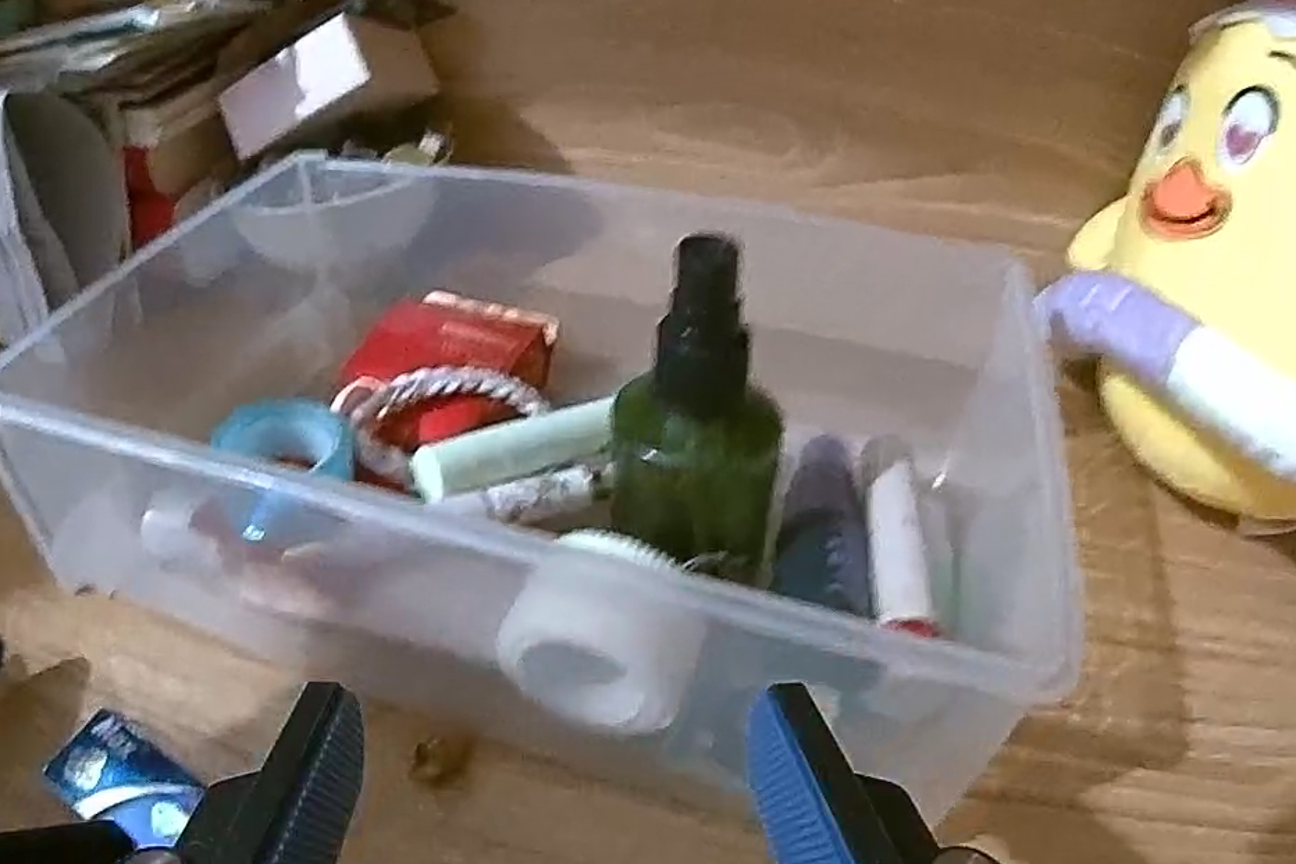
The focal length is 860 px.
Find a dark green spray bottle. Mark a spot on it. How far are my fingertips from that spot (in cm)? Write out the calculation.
Where the fingertips would meet: pixel (555, 730), depth ≈ 12.9 cm
Dark green spray bottle: pixel (691, 426), depth ≈ 19.3 cm
Forward = object depth - fingertip depth = 19.3 - 12.9 = 6.4 cm
Right of the fingertips ≈ 3.1 cm
Down from the fingertips ≈ -5.2 cm
Straight-line distance = √(forward² + right² + down²) = √(6.4² + 3.1² + (-5.2)²) = 8.8 cm
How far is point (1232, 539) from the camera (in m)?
0.231
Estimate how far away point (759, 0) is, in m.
0.307
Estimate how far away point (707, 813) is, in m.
0.182
